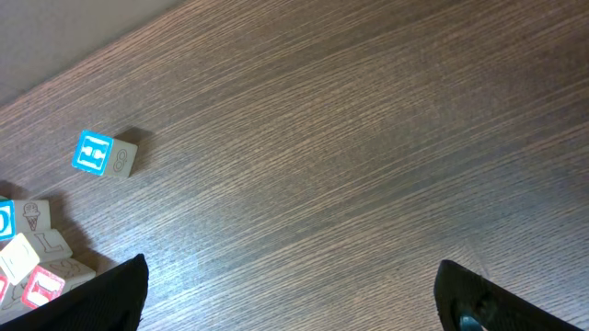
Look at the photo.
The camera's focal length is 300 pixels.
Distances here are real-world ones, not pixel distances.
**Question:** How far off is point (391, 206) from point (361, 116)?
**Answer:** Measured point to point, point (361, 116) and point (391, 206) are 7.3 centimeters apart.

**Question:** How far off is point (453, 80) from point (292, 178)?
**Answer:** Measured point to point, point (292, 178) and point (453, 80) are 14.5 centimeters apart.

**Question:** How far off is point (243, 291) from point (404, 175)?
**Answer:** Measured point to point, point (404, 175) and point (243, 291) are 15.3 centimeters apart.

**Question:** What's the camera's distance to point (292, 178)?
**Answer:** The z-distance from the camera to point (292, 178) is 23.6 centimeters.

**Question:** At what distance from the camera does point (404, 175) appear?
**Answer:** Looking through the camera, point (404, 175) is about 22.4 centimeters away.

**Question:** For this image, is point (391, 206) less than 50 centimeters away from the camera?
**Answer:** yep

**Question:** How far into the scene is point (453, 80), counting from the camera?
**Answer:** Judging by eye, point (453, 80) is 22.7 centimeters from the camera.

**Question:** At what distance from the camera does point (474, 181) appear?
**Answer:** Along the camera's viewing axis, point (474, 181) is 21.6 centimeters out.

